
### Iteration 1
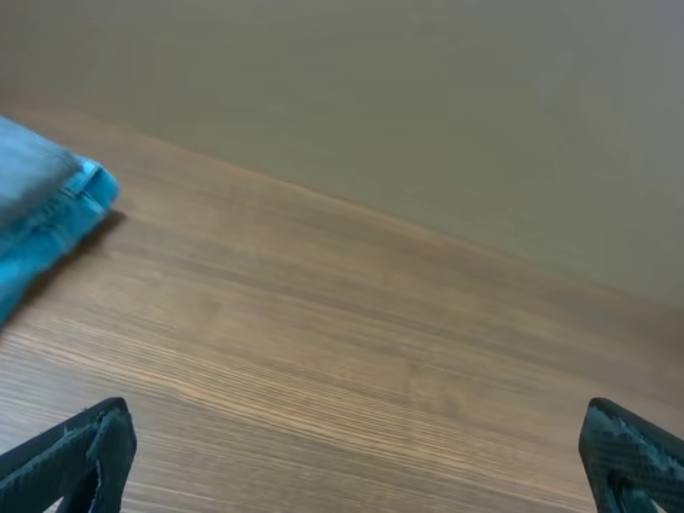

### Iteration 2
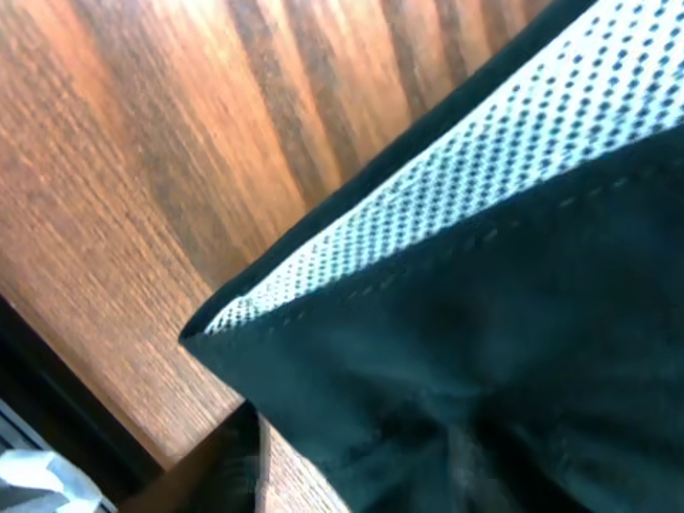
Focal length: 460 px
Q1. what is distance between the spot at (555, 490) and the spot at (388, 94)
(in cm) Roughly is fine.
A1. 6

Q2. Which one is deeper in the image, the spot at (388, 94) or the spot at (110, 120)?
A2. spot at (110, 120)

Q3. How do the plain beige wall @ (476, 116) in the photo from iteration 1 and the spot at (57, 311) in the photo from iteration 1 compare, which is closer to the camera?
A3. spot at (57, 311) in the photo from iteration 1

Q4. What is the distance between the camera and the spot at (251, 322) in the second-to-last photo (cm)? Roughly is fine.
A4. 37

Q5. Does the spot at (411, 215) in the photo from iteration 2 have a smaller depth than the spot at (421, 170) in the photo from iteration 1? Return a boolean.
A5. True

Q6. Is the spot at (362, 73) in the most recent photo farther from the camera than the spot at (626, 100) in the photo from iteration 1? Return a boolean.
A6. False

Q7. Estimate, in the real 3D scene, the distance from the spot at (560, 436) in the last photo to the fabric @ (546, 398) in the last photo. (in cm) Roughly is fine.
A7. 1

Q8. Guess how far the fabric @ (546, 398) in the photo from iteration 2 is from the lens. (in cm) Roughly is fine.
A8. 8

